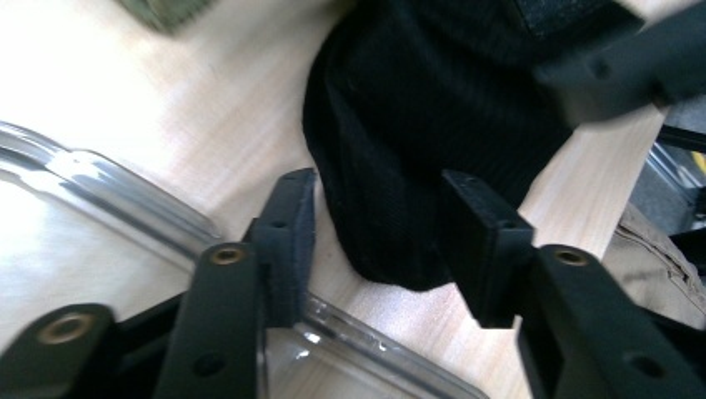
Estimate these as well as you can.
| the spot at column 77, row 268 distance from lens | 9.5 cm |
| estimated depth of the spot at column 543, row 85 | 7.8 cm |
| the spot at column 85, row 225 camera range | 9.7 cm |
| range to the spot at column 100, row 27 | 10.6 cm |
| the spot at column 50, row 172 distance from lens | 9.7 cm |
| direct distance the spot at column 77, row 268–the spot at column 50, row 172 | 2.7 cm |
